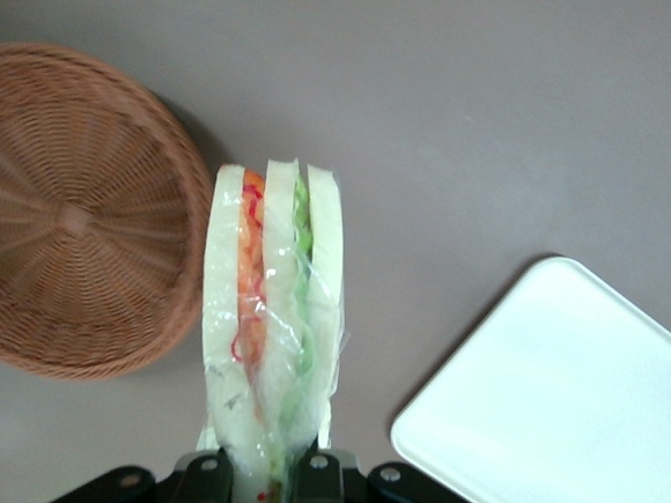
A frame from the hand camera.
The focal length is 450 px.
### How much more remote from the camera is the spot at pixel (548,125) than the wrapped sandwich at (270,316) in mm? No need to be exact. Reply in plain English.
The spot at pixel (548,125) is farther from the camera than the wrapped sandwich at (270,316) by 266 millimeters.

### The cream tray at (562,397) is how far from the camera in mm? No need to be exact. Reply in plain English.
The depth of the cream tray at (562,397) is 455 millimeters.

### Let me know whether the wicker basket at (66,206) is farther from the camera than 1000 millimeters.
No

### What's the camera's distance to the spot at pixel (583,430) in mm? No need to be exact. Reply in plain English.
The estimated depth of the spot at pixel (583,430) from the camera is 463 millimeters.

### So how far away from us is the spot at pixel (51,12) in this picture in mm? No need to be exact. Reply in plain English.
The estimated depth of the spot at pixel (51,12) from the camera is 391 millimeters.

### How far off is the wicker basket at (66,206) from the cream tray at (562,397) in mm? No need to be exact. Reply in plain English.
The distance separating the cream tray at (562,397) and the wicker basket at (66,206) is roughly 520 millimeters.

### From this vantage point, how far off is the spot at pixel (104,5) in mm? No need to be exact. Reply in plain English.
The depth of the spot at pixel (104,5) is 388 millimeters.

